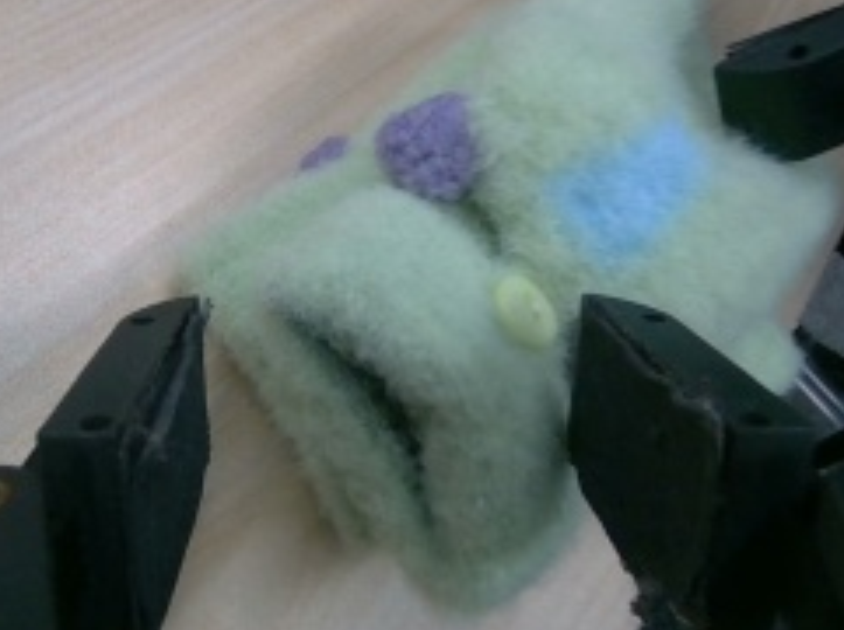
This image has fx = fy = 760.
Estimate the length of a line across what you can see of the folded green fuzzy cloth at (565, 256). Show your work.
Actual span ≈ 8.9 cm
Endpoints: (298, 461), (726, 134)
Span in the image = sqrt((726 - 298)^2 + (461 - 134)^2) = 539 px
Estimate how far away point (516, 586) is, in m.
0.118
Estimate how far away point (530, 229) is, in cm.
11.4
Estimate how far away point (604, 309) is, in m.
0.089
